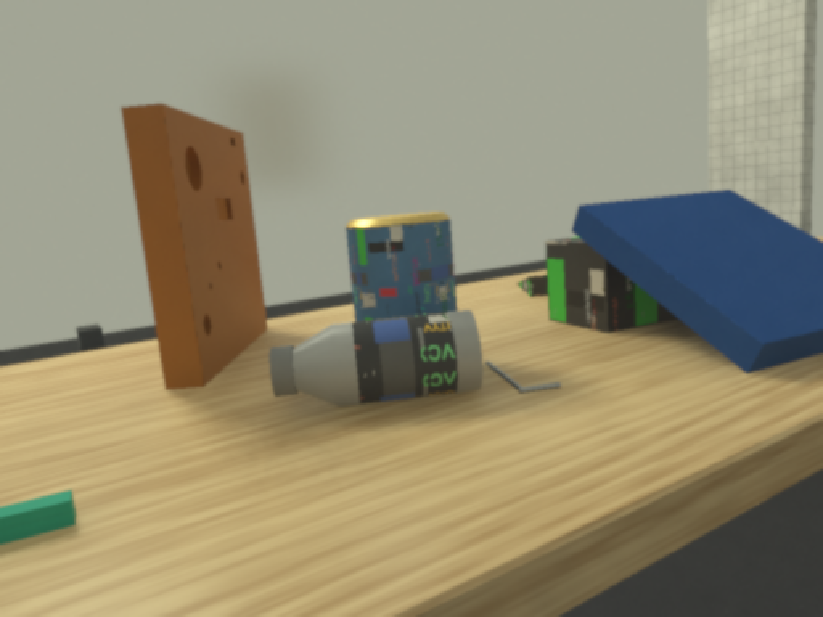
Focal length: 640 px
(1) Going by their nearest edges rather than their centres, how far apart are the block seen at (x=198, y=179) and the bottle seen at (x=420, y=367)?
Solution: 3.5 in
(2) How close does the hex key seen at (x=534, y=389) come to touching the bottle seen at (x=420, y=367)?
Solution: 0.8 in
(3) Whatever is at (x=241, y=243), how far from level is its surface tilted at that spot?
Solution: 90°
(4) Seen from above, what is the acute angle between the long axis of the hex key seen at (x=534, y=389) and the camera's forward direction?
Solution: 10°
